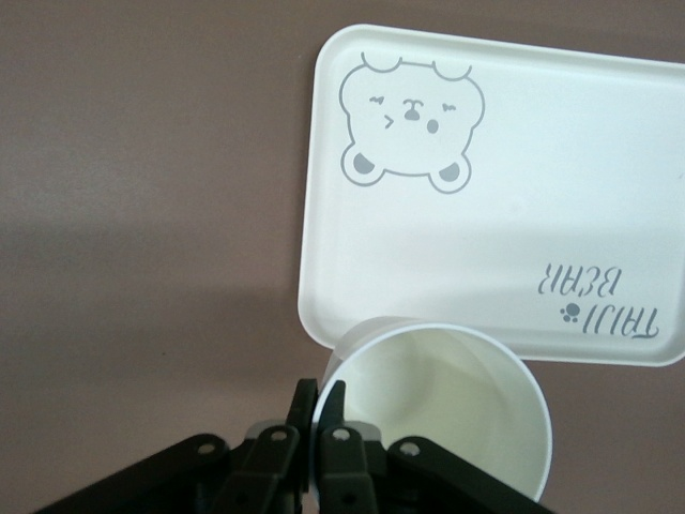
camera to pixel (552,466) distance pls about 13.1 in
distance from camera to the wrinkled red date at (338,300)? wrinkled red date not visible
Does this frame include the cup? yes
